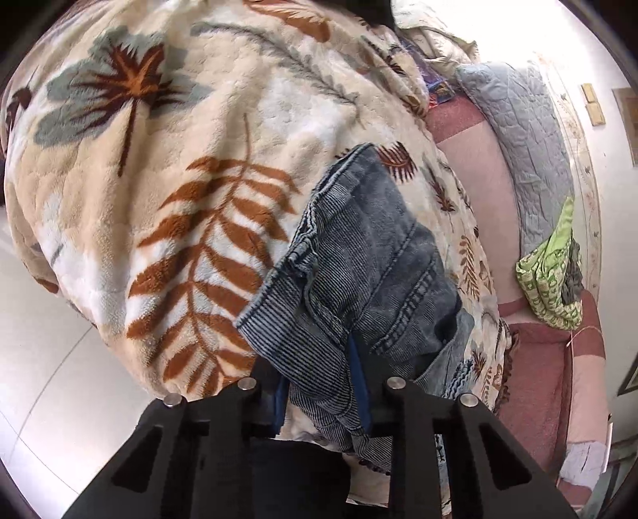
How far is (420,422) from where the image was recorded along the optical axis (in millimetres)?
58

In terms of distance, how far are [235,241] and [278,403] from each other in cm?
9.0

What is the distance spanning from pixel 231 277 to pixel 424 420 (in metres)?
0.114

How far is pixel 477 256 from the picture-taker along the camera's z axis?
1.757 feet

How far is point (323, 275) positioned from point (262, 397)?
6.2 cm

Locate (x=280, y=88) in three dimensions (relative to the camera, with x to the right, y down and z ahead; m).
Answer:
(-0.034, -0.167, 0.172)

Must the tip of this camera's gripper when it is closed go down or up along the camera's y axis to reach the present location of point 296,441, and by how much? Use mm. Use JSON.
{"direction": "down", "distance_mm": 114}

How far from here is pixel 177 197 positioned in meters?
0.107

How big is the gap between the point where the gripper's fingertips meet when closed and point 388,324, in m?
0.045

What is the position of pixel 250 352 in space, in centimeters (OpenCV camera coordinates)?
(-3.9, 4.5, 13.3)

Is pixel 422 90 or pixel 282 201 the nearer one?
pixel 282 201

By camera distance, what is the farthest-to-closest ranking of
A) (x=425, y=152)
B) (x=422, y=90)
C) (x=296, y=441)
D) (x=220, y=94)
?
(x=422, y=90) → (x=425, y=152) → (x=296, y=441) → (x=220, y=94)

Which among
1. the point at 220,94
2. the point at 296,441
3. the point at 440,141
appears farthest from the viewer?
the point at 440,141

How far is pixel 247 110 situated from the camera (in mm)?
143

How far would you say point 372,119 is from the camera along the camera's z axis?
274mm

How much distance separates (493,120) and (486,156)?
11.4 cm

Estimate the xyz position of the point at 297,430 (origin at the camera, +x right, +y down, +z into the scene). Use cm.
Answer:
(-1.6, 12.3, 16.4)

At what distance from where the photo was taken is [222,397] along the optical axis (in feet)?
0.227

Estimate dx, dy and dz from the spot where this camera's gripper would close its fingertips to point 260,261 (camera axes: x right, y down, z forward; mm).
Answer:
(-33, -42, 9)

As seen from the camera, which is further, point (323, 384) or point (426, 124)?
point (426, 124)

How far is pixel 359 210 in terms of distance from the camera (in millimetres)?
138

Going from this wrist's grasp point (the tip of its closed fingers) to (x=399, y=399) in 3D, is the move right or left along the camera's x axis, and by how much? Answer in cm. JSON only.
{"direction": "right", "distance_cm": 2.7}

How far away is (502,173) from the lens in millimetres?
512

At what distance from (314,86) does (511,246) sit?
75.0 centimetres

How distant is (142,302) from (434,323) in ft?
0.625

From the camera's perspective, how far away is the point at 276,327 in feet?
0.300
